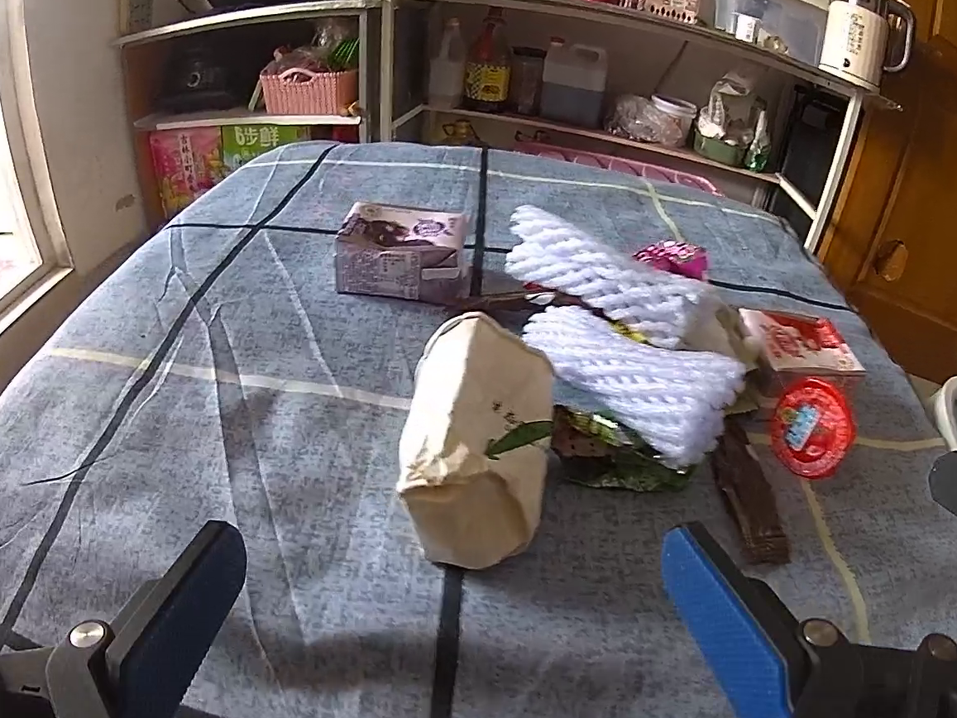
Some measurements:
Query: If someone accidentally deleted half the image and the red-lidded cup survived, which half went, left or right? Answer in JSON.
Result: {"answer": "left"}
Query: Reading this photo right to left, which comes first, the red-lidded cup or the green wrapper? Answer in JSON.
Result: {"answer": "the red-lidded cup"}
